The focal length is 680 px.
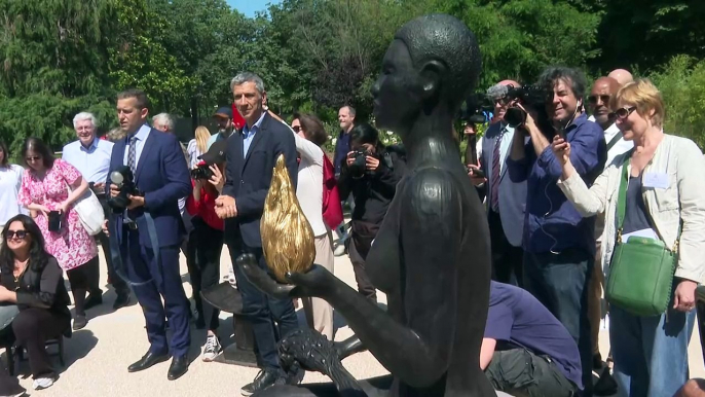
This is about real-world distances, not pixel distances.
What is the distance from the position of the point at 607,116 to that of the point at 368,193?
205cm

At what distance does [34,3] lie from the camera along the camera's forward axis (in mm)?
23156

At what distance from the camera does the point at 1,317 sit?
17.0 feet

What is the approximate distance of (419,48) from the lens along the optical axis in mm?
1546

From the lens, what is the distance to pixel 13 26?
23500 mm

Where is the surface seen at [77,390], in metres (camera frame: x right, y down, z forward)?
(-2.05, 1.43, 5.11)

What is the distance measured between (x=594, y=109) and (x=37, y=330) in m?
4.67

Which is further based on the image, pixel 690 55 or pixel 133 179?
pixel 690 55

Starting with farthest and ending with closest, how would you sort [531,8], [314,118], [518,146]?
[531,8] → [314,118] → [518,146]

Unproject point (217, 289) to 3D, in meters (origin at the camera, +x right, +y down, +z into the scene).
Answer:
(-1.12, 0.76, 5.68)

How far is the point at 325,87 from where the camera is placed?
3291cm

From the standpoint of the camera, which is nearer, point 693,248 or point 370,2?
point 693,248

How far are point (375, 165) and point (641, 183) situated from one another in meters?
2.72

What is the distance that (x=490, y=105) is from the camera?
13.9 feet

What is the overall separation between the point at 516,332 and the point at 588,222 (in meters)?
0.90

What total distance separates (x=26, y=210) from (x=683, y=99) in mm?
11463

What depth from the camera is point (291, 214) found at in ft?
5.04

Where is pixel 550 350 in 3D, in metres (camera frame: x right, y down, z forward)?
(0.97, 0.74, 3.35)

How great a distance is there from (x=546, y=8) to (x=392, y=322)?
75.4 feet

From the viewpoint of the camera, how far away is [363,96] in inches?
1126

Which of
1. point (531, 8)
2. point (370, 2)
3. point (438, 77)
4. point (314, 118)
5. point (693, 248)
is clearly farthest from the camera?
point (370, 2)

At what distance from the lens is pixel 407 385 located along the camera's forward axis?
159cm

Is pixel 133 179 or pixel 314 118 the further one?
pixel 314 118
